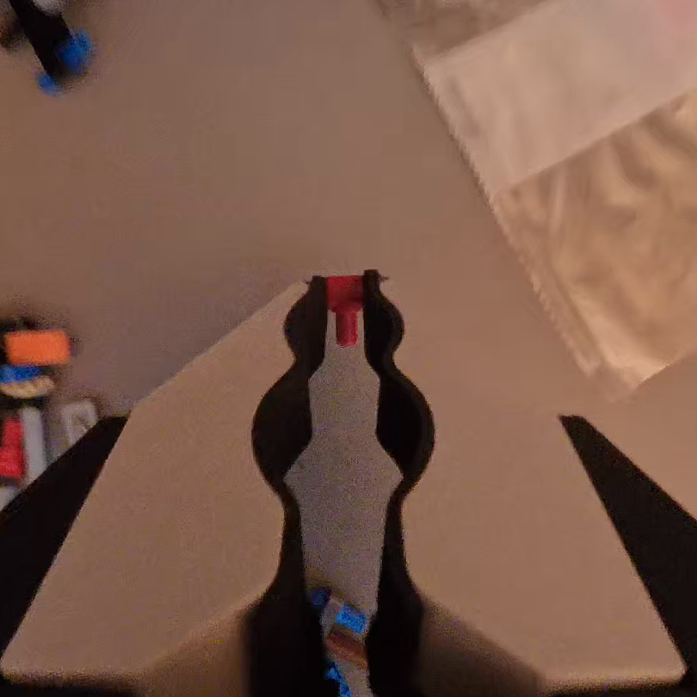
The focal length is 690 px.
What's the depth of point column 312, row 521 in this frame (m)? around 0.19 m
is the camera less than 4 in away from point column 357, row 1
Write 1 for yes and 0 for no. 0
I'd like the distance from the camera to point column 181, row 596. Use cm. around 7 cm
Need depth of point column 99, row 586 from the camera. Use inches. around 3 in
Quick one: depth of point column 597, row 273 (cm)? around 20 cm
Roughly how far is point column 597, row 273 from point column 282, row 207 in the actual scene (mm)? around 91 mm
